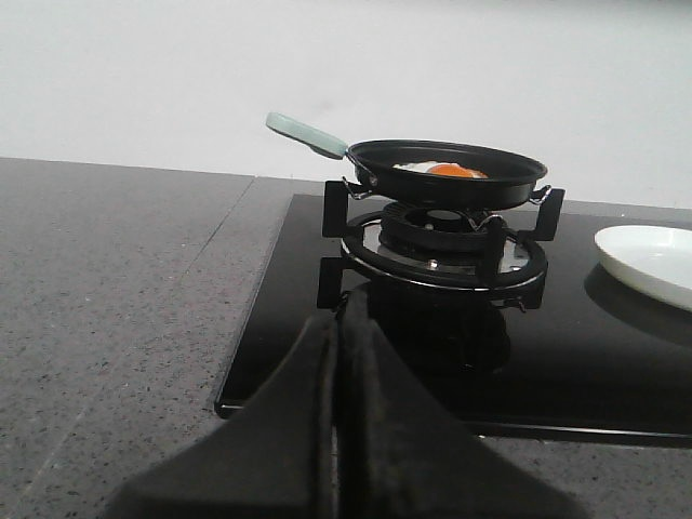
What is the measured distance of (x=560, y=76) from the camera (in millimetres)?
703

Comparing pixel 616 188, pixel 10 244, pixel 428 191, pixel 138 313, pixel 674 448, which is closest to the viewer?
pixel 674 448

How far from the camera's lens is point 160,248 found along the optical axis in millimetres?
459

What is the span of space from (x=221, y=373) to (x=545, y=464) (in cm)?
16.7

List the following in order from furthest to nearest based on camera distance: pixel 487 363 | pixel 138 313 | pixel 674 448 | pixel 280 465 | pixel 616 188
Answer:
pixel 616 188, pixel 138 313, pixel 487 363, pixel 674 448, pixel 280 465

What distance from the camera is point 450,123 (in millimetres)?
722

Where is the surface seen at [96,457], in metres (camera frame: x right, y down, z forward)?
(-0.105, 0.094, 0.226)

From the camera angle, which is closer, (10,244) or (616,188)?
(10,244)

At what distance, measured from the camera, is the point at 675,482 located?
23.6 centimetres

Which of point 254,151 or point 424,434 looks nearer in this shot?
point 424,434

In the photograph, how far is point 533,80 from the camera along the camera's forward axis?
2.309ft

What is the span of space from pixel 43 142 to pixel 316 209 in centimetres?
40.8

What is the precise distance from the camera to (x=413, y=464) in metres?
0.065

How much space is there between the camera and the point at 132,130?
72.2 centimetres

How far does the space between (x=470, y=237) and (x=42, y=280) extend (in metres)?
0.319

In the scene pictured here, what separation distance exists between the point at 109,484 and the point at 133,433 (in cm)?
3.0

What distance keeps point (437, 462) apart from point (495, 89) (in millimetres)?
704

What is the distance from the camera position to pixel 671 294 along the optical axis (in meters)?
0.388

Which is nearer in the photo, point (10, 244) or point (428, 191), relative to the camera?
point (428, 191)

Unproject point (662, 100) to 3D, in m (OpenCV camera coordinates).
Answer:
(0.422, -0.181, 0.715)

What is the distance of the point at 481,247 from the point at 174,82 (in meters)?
0.485

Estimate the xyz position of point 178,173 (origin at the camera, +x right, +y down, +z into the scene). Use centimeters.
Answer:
(-23.1, -8.5, 73.0)

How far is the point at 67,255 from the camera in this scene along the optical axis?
1.410ft
